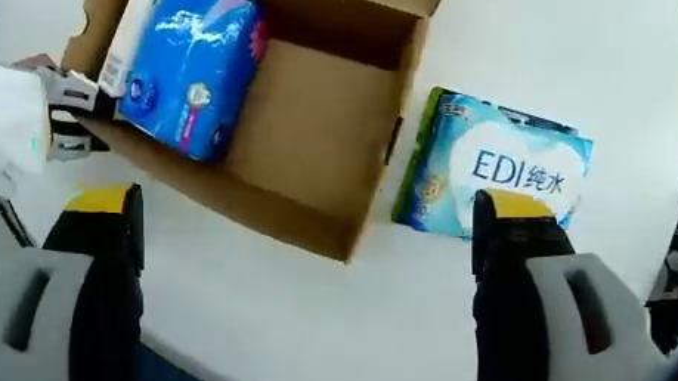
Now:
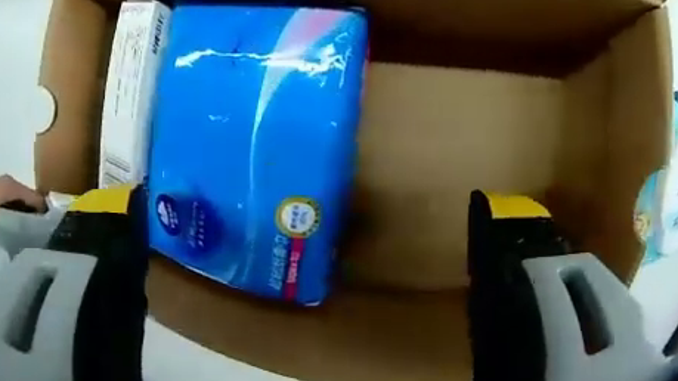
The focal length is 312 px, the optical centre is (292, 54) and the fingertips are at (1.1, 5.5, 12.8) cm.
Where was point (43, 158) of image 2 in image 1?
[70, 51]
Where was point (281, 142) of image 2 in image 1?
[198, 58]
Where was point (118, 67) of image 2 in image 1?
[131, 9]
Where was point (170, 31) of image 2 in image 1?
out of view
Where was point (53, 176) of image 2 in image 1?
[74, 62]
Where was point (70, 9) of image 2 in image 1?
out of view
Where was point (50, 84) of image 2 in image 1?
[89, 9]
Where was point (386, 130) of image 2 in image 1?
[271, 81]
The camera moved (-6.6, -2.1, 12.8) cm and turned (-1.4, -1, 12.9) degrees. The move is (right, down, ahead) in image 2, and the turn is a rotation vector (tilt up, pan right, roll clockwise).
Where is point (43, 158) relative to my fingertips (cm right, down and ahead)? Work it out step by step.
In image 1: (70, 51)
Lens distortion: too large to triangulate
Depth ≈ 13.5 cm
Right of the camera ≈ -15.0 cm
Down from the camera ≈ 6.3 cm
Offset = (right, down, depth) - fingertips = (-15.0, 6.3, 13.5) - (1.1, 5.5, 12.8) = (-16.1, 0.8, 0.7) cm
If I closed now, would that point be between the fingertips? no
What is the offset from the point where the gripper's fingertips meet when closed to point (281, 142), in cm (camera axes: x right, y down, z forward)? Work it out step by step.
In image 1: (198, 58)
Lens distortion: small
Corrected for the turn = (198, 58) rotated by (1.4, 1, -12.9) degrees = (206, 71)
Shift in x = 206 - 281 = -75 px
Pixels from centre = 206 - 292 = -86 px
Depth = (focal length * move right - pixels from centre * move ahead) / shift = (312 * (-6.6) - (-86) * 12.8) / (-75) = (-2059.2 - (-1100.8)) / (-75) = -958.4 / (-75) = 12.8 cm
Right of the camera = (x - centre x) * depth / focal length = (281 - 292) * 12.8 / 312 = -0.5 cm
Down from the camera = (y - centre y) * depth / focal length = (142 - 54) * 12.8 / 312 = 3.6 cm
Offset = (right, down, depth) - fingertips = (-0.5, 3.6, 12.8) - (1.1, 5.5, 12.8) = (-1.6, -1.9, 0.0) cm
If I closed now, would that point be between the fingertips? maybe
